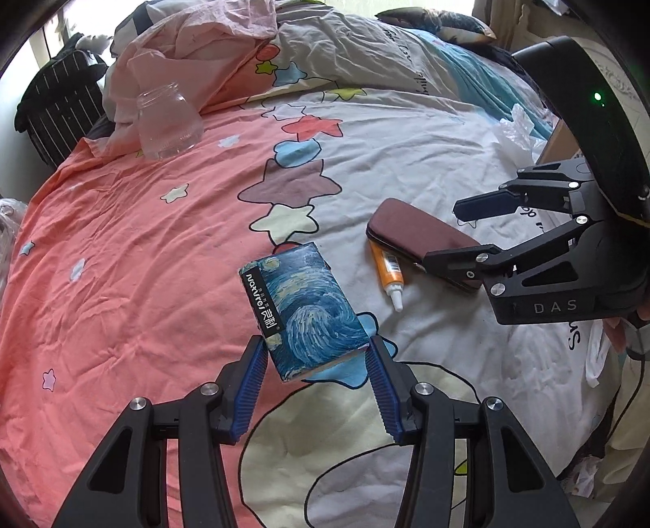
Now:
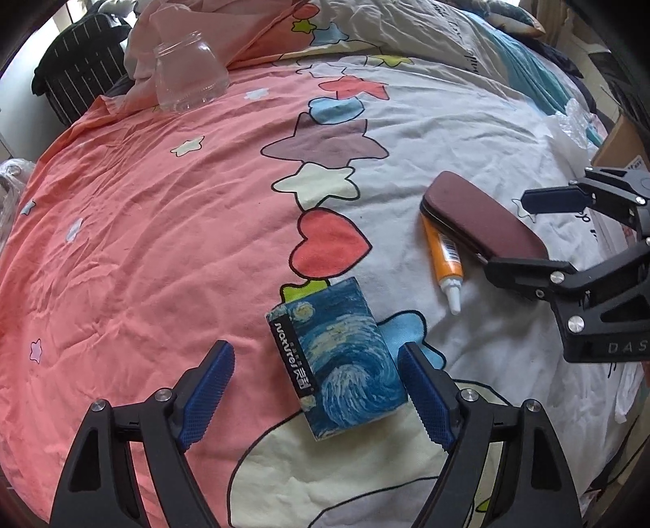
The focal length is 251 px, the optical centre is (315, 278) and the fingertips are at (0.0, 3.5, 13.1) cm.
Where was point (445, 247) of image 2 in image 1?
[388, 261]
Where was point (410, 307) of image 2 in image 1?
[363, 310]
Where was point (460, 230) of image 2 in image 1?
[399, 246]
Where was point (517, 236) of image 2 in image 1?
[452, 242]
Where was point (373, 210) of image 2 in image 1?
[330, 239]
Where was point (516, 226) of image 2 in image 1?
[452, 234]
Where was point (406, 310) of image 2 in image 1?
[360, 312]
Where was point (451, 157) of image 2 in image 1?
[396, 183]
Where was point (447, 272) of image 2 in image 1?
[390, 280]
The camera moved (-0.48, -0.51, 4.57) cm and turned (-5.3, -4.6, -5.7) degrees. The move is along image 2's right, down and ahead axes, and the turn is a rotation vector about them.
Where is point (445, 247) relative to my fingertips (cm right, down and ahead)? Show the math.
Same point in image 1: (388, 261)
Lens distortion: too large to triangulate
Depth ≈ 13.1 cm
Right of the camera ≈ 7.6 cm
Down from the camera ≈ -1.8 cm
Offset = (right, down, depth) − fingertips = (7.6, -1.8, 13.1) − (0.0, 3.5, 13.1) = (7.6, -5.3, 0.0) cm
Is that point where the fingertips would close? no
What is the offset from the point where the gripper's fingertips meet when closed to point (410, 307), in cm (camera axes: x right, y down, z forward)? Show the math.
Same point in image 1: (363, 310)
Lens distortion: too large to triangulate
Depth ≈ 12.9 cm
Right of the camera ≈ 5.2 cm
Down from the camera ≈ 1.6 cm
Offset = (right, down, depth) − fingertips = (5.2, 1.6, 12.9) − (0.0, 3.5, 13.1) = (5.2, -1.9, -0.2) cm
Is that point where the fingertips would close? no
